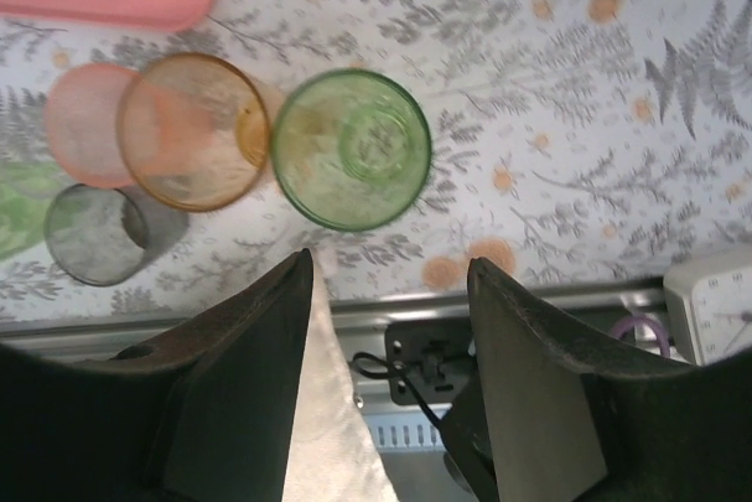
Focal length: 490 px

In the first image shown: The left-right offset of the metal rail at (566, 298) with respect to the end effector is 140 millimeters right.
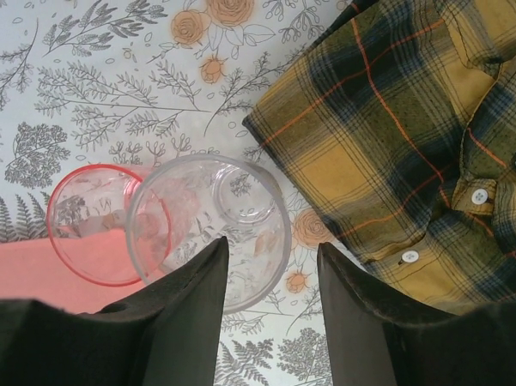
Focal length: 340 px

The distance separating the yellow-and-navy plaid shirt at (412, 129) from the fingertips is 162 millimeters.
